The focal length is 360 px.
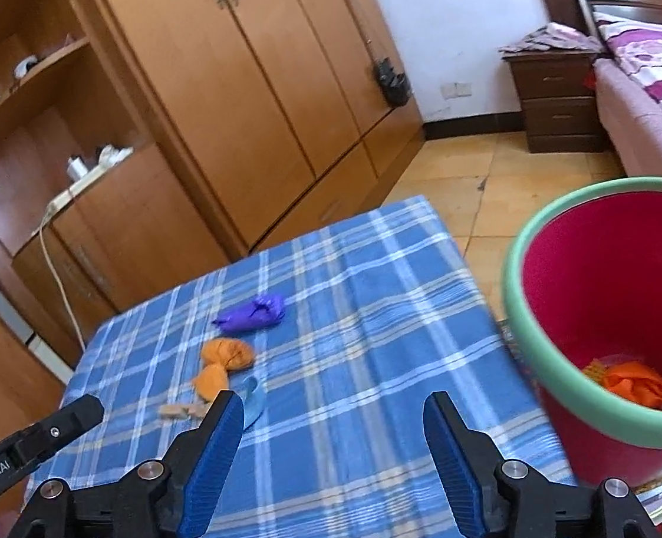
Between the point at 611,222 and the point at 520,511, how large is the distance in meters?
0.332

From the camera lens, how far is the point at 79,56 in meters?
0.690

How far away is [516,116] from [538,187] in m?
0.722

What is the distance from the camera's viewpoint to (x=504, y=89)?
1721mm

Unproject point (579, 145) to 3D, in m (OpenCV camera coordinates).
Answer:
(1.191, -0.634, 1.395)

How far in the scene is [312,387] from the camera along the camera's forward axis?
0.270 metres

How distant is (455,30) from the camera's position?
1622 mm

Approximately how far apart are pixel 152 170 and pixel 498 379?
0.914 m

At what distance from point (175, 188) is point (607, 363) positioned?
99.5 cm

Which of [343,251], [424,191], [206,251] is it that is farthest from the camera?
[424,191]

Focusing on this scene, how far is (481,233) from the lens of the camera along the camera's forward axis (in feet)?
4.116

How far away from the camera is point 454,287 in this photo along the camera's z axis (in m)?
0.294

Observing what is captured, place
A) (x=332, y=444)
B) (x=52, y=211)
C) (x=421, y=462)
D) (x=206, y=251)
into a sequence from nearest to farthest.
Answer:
(x=421, y=462), (x=332, y=444), (x=52, y=211), (x=206, y=251)

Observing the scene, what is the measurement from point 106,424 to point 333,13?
5.530 feet

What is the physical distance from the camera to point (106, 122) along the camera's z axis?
2.775ft

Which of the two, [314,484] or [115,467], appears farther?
[115,467]

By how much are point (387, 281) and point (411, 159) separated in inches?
71.07

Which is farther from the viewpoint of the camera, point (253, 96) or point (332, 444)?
point (253, 96)

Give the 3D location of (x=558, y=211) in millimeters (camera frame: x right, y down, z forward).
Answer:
(201, -55, 276)

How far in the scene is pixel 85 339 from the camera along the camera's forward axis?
2.814 feet

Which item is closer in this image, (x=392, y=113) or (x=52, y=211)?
(x=52, y=211)

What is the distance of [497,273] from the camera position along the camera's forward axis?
1.074 meters

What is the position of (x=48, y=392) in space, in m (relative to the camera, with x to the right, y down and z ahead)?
(-0.765, 0.307, 0.719)
